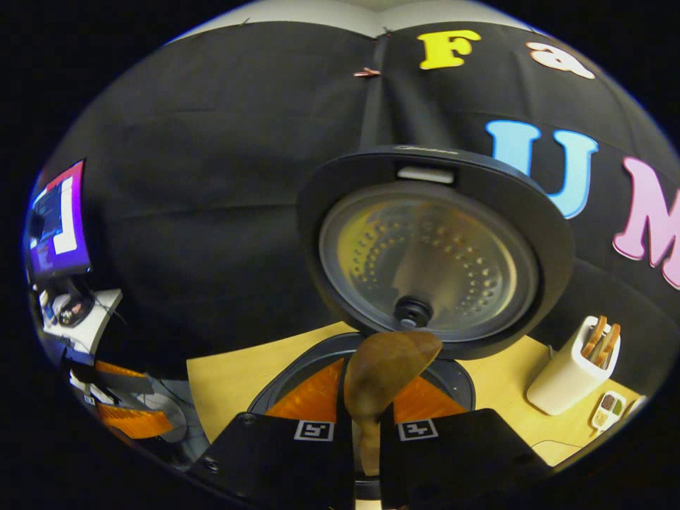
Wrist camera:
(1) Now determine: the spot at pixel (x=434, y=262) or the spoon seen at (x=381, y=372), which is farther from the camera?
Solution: spot at pixel (x=434, y=262)
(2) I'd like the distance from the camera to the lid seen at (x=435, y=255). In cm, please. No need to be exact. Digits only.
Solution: 17
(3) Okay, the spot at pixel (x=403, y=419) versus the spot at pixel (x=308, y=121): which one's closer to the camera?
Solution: spot at pixel (x=403, y=419)
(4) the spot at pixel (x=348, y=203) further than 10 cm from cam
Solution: yes
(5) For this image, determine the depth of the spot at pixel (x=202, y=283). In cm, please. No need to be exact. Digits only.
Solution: 87
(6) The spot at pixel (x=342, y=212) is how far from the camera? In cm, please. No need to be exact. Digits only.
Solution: 20
